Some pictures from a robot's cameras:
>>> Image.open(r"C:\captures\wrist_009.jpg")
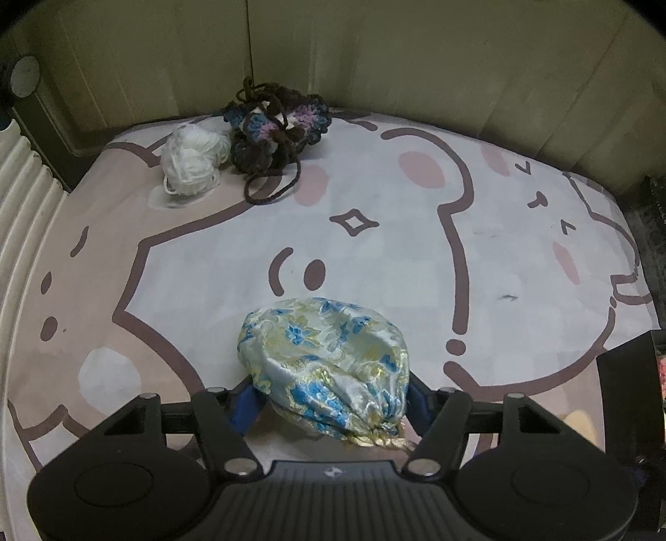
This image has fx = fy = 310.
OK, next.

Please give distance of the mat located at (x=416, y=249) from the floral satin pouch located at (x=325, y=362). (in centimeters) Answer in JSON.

{"answer_cm": 14.0}

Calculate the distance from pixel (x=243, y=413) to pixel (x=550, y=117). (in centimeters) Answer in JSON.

{"answer_cm": 40.7}

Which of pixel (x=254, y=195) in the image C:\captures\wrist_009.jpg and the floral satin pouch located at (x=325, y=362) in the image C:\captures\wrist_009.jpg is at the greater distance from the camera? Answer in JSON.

{"answer": "pixel (x=254, y=195) in the image C:\\captures\\wrist_009.jpg"}

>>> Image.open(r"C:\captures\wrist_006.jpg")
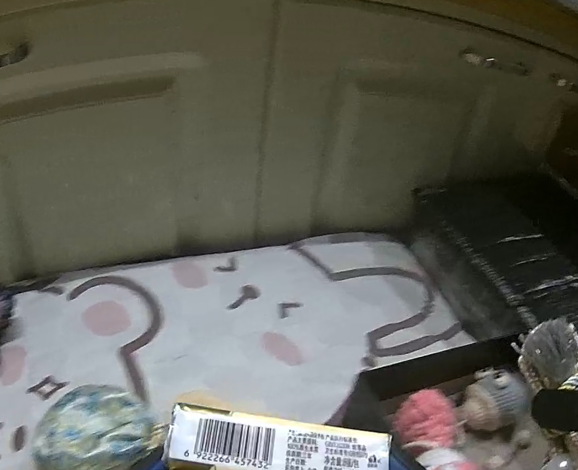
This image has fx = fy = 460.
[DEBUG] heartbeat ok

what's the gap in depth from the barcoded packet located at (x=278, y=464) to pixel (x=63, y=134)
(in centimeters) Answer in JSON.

{"answer_cm": 26.3}

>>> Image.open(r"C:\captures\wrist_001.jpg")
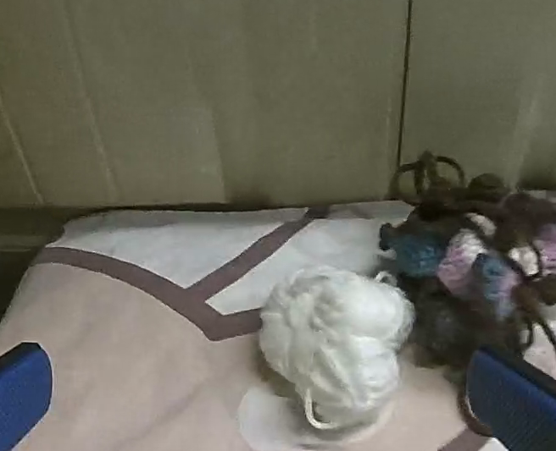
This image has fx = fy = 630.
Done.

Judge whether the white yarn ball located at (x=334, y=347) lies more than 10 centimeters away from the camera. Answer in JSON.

{"answer": true}

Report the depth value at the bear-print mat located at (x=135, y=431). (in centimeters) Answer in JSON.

{"answer_cm": 25.7}

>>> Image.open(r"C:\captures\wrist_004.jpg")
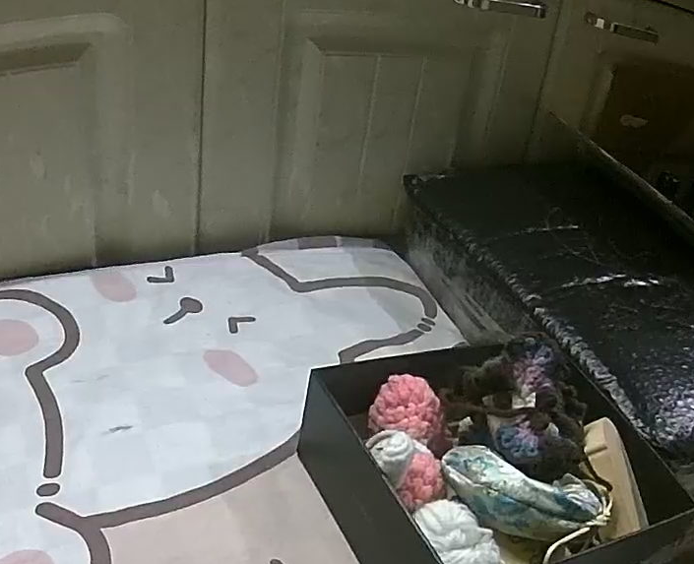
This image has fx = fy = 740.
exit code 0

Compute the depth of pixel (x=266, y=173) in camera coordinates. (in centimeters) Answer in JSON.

{"answer_cm": 65.5}

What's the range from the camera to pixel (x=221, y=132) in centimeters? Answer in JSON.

{"answer_cm": 61.4}

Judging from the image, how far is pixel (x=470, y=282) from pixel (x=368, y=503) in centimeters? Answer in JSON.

{"answer_cm": 27.3}

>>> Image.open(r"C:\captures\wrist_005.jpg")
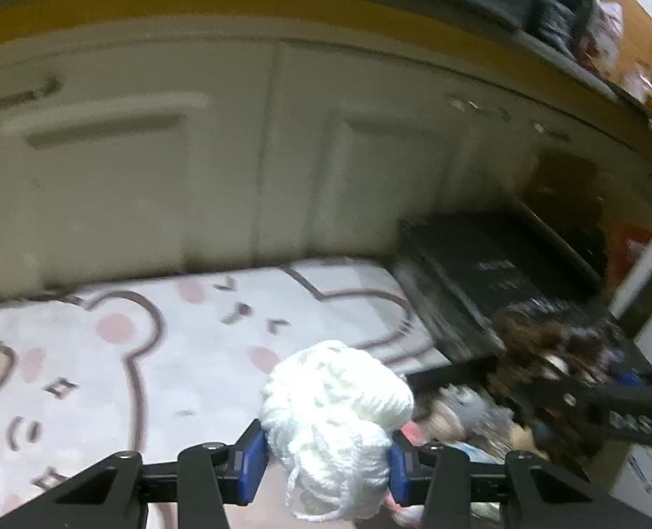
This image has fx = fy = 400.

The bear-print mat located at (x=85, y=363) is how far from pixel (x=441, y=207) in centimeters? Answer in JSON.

{"answer_cm": 51.4}

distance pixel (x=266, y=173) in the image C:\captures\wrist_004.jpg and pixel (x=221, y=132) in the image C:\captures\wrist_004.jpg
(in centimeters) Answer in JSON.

{"answer_cm": 6.1}

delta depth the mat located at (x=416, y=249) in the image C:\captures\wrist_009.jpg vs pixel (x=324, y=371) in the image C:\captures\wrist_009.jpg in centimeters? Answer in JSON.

{"answer_cm": 10.7}

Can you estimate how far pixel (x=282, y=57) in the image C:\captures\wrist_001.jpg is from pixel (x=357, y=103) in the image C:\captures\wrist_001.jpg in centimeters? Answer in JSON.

{"answer_cm": 4.3}

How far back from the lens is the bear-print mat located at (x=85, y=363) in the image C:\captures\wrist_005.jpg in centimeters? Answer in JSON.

{"answer_cm": 34.7}

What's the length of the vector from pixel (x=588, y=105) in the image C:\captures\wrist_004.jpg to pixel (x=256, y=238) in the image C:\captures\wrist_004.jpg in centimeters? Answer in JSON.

{"answer_cm": 39.5}

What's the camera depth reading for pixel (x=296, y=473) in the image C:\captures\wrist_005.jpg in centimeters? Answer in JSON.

{"answer_cm": 11.4}

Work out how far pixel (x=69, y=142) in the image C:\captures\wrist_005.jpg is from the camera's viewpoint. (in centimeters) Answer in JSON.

{"answer_cm": 33.1}

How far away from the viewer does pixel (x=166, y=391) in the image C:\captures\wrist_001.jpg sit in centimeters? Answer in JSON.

{"answer_cm": 27.0}

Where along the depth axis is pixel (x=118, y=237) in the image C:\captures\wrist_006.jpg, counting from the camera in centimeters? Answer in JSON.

{"answer_cm": 47.4}

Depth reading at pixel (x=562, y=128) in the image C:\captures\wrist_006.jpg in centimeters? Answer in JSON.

{"answer_cm": 60.1}

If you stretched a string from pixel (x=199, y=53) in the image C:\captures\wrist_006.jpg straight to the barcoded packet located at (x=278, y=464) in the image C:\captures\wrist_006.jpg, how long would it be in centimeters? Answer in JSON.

{"answer_cm": 36.5}

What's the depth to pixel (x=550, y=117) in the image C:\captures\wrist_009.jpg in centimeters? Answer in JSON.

{"answer_cm": 24.4}

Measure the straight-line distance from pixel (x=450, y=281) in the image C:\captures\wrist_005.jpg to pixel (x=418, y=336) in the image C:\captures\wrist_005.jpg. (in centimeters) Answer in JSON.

{"answer_cm": 8.0}

